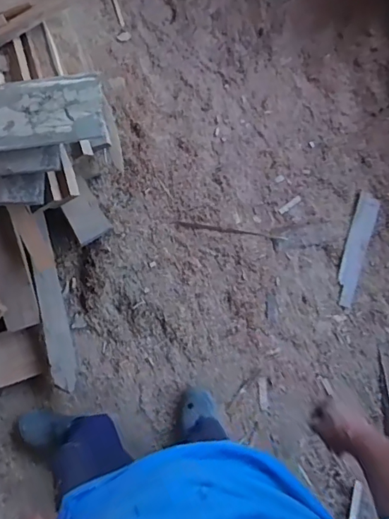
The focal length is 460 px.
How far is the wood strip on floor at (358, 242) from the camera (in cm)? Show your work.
Endpoints: (371, 194), (340, 305)
Actual size: about 35.7 cm
Apparent size = sqrt((371 - 340)^2 + (305 - 194)^2) = 115 px
Depth = focal length * actual size / apparent size = 460 * 35.7 / 115 = 142.8 cm
